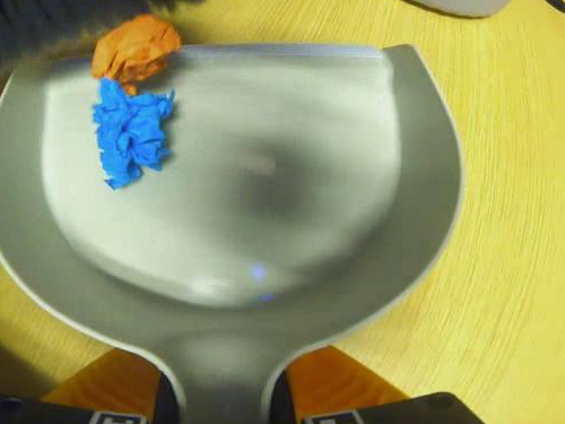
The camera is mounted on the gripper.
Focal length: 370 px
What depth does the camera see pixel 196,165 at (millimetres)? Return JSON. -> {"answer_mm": 176}
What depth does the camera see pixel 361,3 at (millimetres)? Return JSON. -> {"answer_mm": 248}
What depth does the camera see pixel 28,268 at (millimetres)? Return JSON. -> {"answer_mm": 119}
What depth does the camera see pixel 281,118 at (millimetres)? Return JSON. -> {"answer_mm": 180}
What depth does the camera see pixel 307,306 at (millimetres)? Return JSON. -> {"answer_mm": 149}
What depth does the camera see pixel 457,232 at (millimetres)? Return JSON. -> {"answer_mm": 204}
